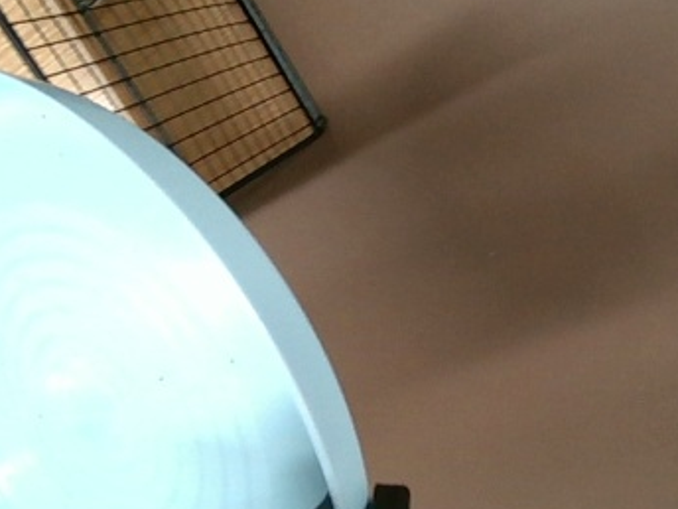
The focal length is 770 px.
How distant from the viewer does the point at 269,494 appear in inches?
7.06

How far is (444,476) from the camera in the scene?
0.606m

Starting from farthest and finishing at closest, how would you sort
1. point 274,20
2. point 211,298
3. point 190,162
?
point 274,20 > point 190,162 > point 211,298

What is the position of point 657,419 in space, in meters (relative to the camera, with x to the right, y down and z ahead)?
(0.220, 0.114, 0.509)

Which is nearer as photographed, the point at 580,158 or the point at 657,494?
the point at 580,158

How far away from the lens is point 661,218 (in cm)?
45.4

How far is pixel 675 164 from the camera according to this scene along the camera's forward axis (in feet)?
1.438

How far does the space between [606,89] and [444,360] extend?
0.229 meters

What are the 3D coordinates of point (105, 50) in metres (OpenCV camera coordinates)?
(-0.115, -0.101, 0.391)

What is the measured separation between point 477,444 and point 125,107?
0.360 m

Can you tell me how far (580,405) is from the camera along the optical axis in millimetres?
529

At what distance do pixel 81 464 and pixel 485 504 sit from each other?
1.465 ft

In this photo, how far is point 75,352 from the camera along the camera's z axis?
0.203m

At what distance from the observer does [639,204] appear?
45.7cm

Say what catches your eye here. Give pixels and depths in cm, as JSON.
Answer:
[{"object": "plate", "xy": [54, 371], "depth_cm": 21.1}]

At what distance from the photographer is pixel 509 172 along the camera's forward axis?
484 millimetres

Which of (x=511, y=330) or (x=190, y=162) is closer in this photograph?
(x=190, y=162)

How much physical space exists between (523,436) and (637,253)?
0.172 meters
